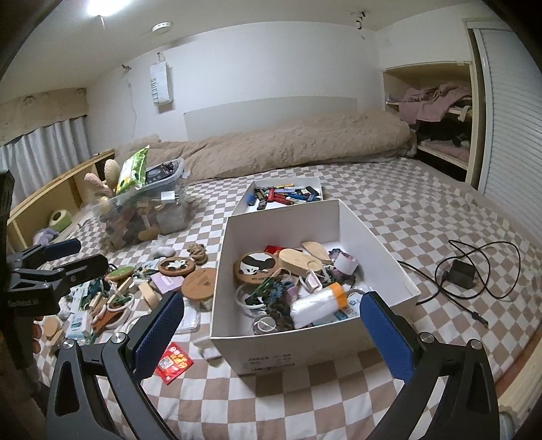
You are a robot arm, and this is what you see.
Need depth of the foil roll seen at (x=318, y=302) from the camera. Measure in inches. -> 11.4 inches.
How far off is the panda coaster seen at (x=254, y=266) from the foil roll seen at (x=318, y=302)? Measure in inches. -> 6.7 inches.
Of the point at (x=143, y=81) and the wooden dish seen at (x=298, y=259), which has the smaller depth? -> The wooden dish seen at (x=298, y=259).
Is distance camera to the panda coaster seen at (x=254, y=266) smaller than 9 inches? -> No.
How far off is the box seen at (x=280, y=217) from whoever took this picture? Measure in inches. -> 18.5 inches.
